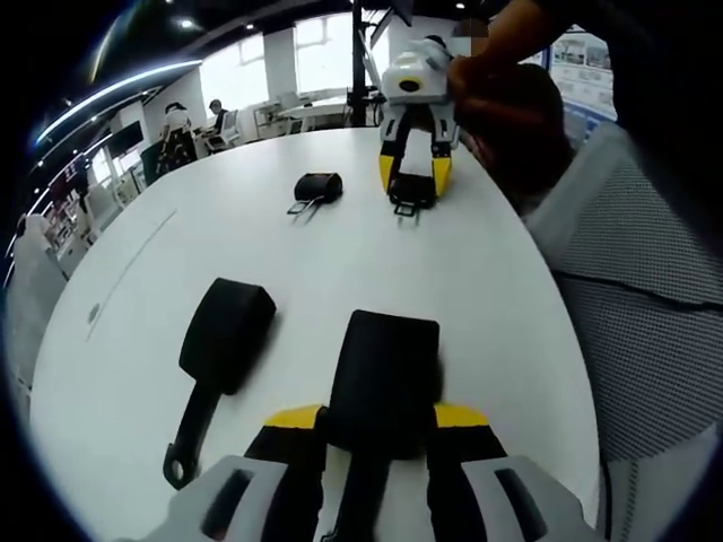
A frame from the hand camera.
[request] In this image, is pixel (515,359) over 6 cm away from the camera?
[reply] Yep
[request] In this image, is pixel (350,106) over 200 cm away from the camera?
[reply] Nope
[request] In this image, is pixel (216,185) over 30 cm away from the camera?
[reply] Yep
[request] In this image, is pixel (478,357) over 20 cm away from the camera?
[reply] Nope
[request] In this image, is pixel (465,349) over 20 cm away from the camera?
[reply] Nope
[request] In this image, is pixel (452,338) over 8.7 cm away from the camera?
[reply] Yep
